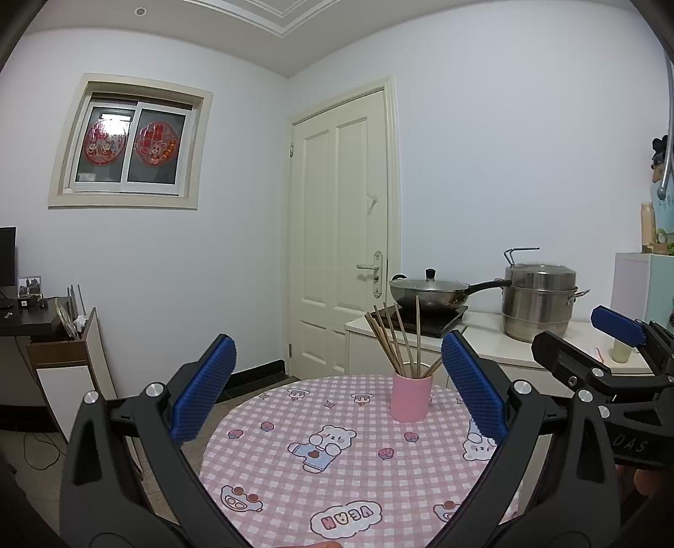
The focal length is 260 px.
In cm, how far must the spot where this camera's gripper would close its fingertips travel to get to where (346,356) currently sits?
84.3

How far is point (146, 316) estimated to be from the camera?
1.21m

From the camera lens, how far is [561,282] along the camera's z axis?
559 mm

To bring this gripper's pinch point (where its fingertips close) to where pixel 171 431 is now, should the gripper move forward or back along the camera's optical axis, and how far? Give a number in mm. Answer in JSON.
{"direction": "back", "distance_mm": 77}

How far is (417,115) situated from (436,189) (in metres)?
0.43

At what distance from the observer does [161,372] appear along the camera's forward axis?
1248mm

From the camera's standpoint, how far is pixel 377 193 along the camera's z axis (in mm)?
1369

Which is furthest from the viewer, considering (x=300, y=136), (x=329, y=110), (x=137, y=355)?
(x=300, y=136)

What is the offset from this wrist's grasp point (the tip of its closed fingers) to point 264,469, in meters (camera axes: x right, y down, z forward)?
(-0.116, 0.292, 0.166)

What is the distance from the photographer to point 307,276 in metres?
1.75

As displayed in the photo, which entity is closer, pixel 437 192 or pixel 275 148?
pixel 437 192

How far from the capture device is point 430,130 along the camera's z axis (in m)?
1.14

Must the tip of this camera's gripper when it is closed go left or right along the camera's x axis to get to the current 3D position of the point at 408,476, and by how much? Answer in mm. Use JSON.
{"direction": "right", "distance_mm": 105}

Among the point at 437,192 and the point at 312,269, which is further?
the point at 312,269

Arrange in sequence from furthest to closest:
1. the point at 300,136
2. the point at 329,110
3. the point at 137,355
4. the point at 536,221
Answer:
the point at 300,136, the point at 329,110, the point at 137,355, the point at 536,221

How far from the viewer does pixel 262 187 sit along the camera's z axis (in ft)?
5.87

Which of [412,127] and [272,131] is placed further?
[272,131]

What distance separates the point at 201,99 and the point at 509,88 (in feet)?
6.04

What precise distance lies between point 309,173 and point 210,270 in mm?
926

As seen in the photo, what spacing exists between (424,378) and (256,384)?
5.430 ft

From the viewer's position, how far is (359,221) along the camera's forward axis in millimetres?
1453

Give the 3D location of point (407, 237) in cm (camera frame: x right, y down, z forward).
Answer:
(33.7, -11.2, 126.4)

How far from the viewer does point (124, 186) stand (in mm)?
1127

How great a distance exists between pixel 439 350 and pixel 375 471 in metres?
0.45

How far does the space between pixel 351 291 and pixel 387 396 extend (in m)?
0.98

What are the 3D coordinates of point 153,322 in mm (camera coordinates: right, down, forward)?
(-1108, 377, 1241)

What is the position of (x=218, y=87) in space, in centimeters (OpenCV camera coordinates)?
(-86.6, -123.5, 142.2)
